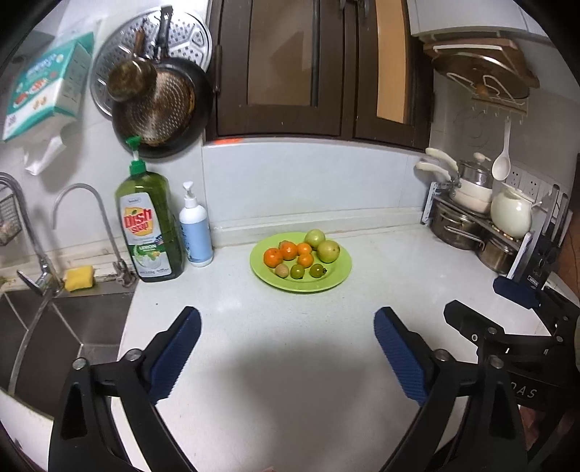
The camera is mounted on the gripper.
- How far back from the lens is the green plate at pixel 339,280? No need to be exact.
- 423mm
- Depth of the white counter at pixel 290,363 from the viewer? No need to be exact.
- 286mm
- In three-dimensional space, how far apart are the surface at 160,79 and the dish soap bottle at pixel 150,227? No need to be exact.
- 292mm
